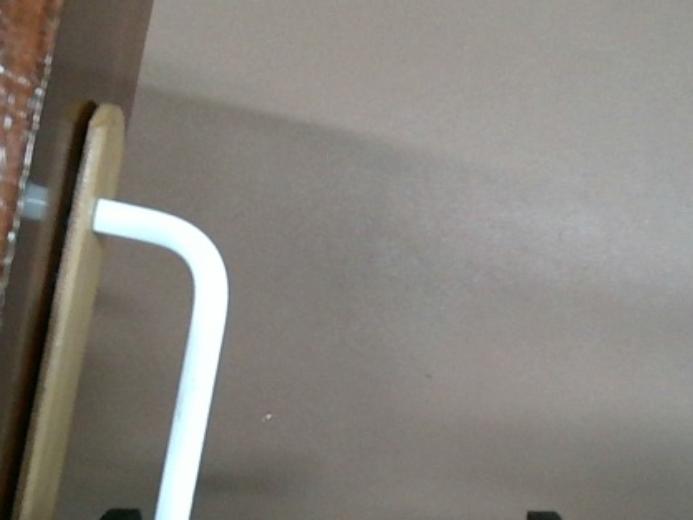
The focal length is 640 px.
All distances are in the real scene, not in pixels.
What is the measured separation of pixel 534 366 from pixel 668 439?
84mm

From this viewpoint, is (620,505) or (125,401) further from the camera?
(620,505)

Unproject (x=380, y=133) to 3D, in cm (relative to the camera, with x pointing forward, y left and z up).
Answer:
(30.5, -1.6, 5.9)

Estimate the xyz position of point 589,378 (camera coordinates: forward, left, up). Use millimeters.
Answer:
(313, -122, -59)

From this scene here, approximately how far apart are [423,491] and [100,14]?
24.6 cm

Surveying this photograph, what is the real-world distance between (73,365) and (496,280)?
21.5cm

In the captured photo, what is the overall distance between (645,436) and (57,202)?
301mm

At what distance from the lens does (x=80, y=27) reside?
116 millimetres

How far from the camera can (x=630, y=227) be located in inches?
12.62

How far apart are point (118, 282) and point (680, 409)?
0.28m

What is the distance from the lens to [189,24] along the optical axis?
0.968ft

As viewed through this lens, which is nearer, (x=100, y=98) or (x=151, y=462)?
(x=100, y=98)

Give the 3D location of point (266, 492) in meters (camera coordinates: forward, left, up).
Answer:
(0.287, 0.036, -0.106)

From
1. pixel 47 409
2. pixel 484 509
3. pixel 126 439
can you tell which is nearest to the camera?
pixel 47 409

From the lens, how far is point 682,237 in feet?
1.06

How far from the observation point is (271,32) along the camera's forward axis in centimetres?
30.0

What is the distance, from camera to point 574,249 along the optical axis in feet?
1.03

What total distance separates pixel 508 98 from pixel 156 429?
0.23 m

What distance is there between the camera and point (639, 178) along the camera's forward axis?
12.70 inches

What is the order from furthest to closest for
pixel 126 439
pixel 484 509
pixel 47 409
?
pixel 484 509, pixel 126 439, pixel 47 409

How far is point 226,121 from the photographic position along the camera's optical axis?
0.967 feet

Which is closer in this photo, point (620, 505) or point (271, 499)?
point (271, 499)

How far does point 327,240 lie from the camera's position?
298mm
